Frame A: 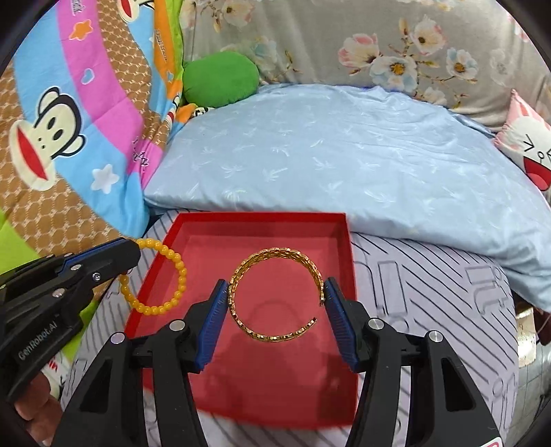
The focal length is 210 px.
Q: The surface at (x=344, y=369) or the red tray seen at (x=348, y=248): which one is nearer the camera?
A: surface at (x=344, y=369)
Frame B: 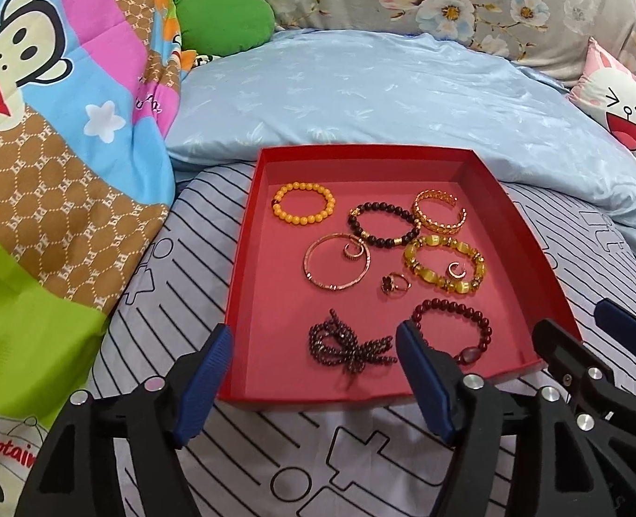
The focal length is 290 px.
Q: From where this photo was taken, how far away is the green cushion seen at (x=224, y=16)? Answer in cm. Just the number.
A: 58.5
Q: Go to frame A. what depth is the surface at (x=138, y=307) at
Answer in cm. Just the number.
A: 14.5
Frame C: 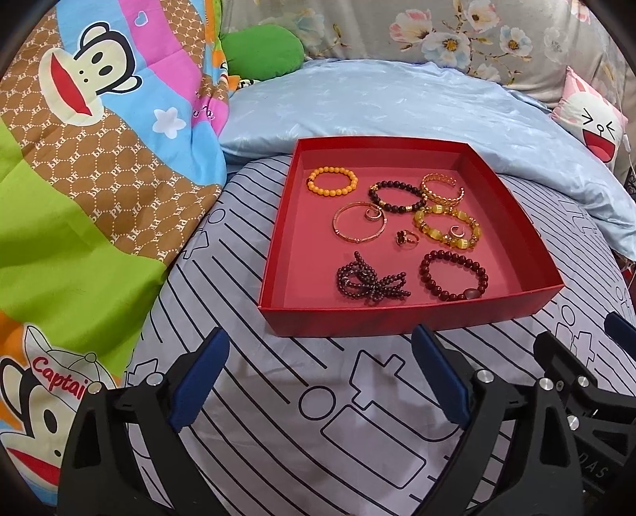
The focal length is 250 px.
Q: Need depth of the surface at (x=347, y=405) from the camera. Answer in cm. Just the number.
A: 14.5
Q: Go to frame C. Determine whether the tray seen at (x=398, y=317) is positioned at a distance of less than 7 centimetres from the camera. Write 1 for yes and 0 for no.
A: 0
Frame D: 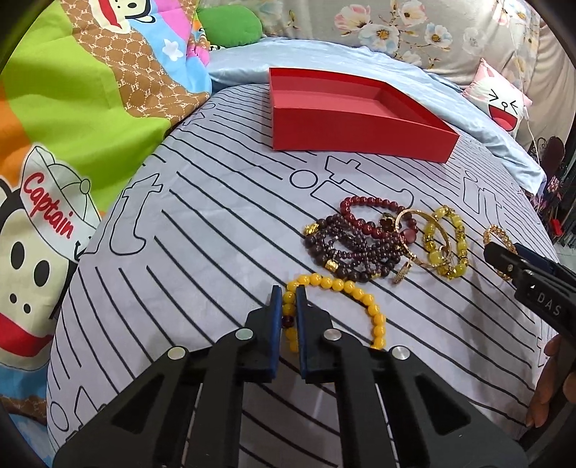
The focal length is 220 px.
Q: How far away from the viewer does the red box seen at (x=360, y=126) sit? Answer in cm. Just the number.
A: 20.0
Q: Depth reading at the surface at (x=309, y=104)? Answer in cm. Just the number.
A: 31.7
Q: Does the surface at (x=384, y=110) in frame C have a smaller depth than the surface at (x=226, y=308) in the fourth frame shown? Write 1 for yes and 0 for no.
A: 0
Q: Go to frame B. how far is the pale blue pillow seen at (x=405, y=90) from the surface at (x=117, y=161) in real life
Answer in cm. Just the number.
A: 45.4
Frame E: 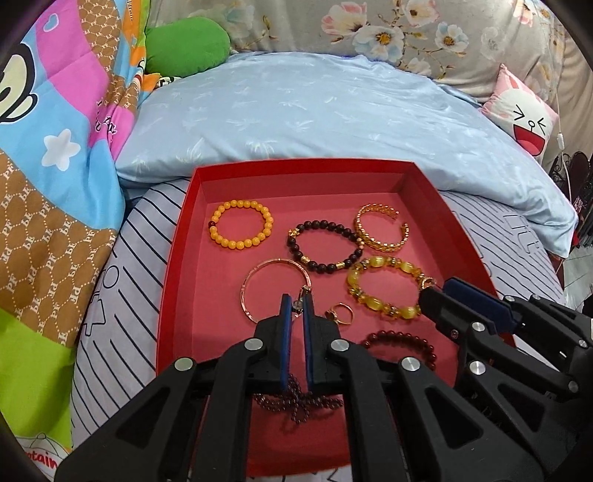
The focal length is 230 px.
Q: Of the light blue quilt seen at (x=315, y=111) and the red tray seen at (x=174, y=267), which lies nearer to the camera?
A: red tray
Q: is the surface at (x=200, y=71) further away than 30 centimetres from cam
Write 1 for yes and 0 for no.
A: 1
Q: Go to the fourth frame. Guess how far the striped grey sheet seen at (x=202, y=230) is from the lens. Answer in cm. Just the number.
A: 15.3
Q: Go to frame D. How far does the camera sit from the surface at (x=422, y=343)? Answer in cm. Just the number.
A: 11.0
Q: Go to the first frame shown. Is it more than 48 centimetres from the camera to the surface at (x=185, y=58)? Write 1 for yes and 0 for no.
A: 1
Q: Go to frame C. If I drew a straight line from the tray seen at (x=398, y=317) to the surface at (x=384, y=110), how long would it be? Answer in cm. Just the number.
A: 38.9
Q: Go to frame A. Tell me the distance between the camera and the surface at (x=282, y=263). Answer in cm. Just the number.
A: 27.6
